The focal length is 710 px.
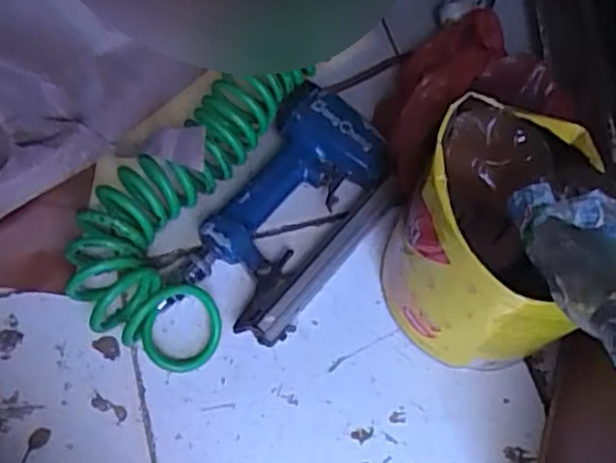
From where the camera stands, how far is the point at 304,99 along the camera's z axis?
1.934 ft

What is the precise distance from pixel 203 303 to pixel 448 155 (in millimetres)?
217

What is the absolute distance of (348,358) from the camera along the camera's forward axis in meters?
0.552

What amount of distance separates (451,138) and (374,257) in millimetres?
137

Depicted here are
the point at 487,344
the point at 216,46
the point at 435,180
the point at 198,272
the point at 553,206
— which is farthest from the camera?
the point at 216,46

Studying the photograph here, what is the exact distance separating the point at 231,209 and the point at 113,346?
0.139 metres

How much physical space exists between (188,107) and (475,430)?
34.7 centimetres

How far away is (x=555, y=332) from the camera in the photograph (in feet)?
1.511

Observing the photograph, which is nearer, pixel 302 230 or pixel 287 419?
pixel 287 419

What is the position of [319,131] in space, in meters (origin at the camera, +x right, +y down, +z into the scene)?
(0.010, -0.084, 0.590)

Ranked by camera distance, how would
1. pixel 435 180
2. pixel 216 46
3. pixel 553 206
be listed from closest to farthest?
pixel 553 206
pixel 435 180
pixel 216 46

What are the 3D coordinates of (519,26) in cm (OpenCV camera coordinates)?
(21.3, -20.6, 70.2)

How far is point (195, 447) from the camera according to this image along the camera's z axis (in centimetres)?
51.9

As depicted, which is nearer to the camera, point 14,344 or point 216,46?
point 14,344

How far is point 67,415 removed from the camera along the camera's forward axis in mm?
523

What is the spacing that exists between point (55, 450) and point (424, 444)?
10.55 inches

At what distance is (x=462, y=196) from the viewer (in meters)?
0.496

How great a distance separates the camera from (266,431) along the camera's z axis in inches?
20.76

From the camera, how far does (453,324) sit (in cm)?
49.7

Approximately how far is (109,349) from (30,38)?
25.5 cm

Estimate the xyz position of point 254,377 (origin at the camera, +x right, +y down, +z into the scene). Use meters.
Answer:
(-0.041, 0.111, 0.542)

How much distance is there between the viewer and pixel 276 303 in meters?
0.548

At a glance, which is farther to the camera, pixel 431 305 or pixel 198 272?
pixel 198 272
